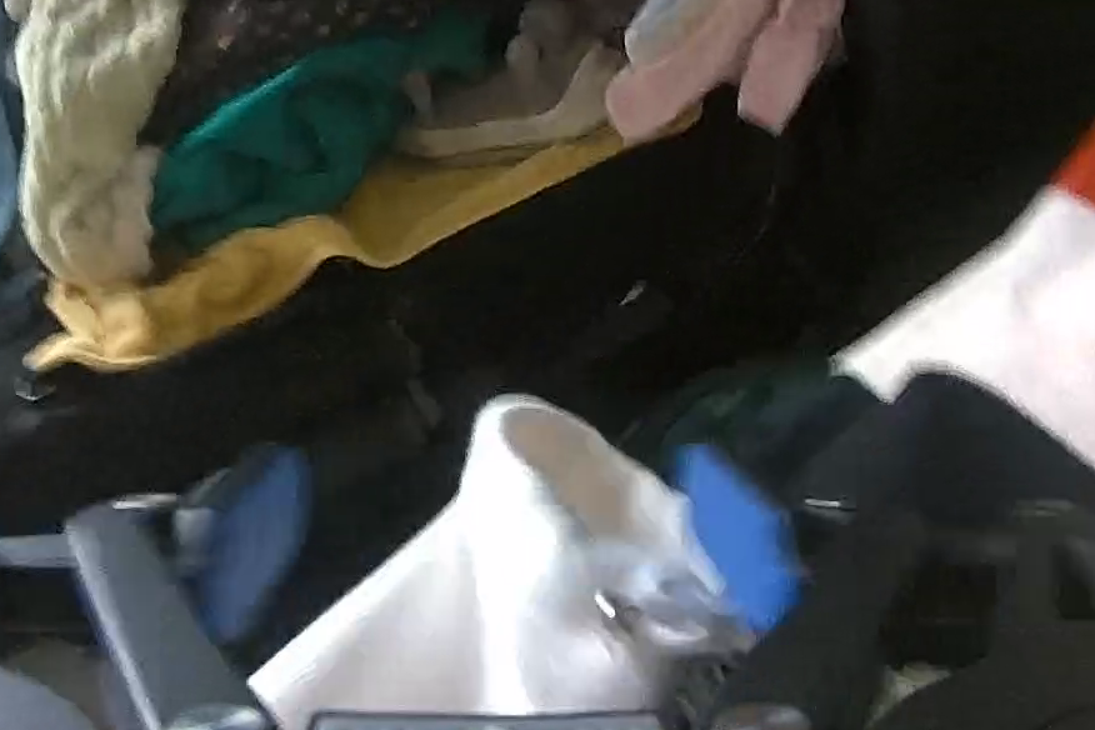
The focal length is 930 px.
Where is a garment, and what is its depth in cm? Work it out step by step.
Position in the image: (291, 144)
Endpoints: (159, 228), (484, 34)
Apparent span = sqrt((484 - 159)^2 + (228 - 34)^2) = 378 px
Real span: about 34.0 cm
Depth = focal length * real span / apparent span = 930 * 34.0 / 378 = 83.7 cm
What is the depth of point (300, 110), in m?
0.767
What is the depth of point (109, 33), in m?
0.780
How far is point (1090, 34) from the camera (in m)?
0.815
